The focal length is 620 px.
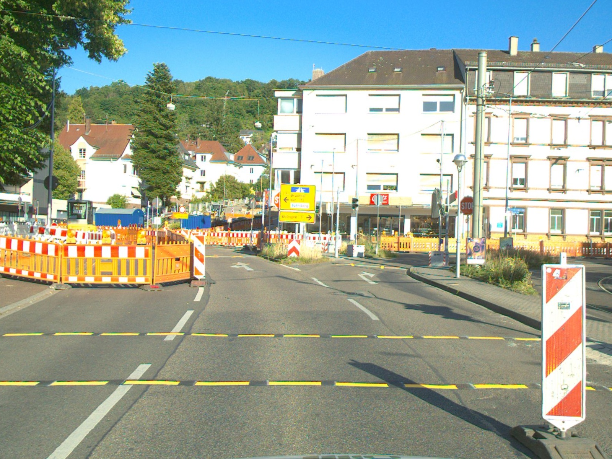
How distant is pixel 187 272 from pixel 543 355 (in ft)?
35.6

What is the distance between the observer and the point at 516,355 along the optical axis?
25.0ft

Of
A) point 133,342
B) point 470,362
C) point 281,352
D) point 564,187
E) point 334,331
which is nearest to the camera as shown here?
point 470,362

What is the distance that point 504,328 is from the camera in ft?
32.2

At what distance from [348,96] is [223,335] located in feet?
138

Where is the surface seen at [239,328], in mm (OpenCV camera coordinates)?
(-1019, 1442, 9437)

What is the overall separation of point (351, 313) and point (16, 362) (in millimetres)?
5851

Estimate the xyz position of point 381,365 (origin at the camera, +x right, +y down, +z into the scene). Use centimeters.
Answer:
(86, 148, 705)

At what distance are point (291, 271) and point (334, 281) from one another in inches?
134

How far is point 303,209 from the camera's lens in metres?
29.1

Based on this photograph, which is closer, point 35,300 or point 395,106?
point 35,300

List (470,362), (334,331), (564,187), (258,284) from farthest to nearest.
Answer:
(564,187) → (258,284) → (334,331) → (470,362)

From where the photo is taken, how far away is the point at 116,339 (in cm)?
853

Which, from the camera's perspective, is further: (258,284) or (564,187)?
(564,187)

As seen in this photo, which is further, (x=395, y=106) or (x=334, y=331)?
(x=395, y=106)

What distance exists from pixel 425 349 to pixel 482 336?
1.49 m

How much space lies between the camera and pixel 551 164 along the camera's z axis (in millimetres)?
47376

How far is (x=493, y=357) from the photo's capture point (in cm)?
744

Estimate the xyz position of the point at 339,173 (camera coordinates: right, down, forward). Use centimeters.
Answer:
(264, -431, 4949)

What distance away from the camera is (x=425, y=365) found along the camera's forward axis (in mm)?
7055

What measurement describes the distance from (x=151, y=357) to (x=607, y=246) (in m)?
40.3

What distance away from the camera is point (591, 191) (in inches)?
1855

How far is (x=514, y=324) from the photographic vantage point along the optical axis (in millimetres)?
10279
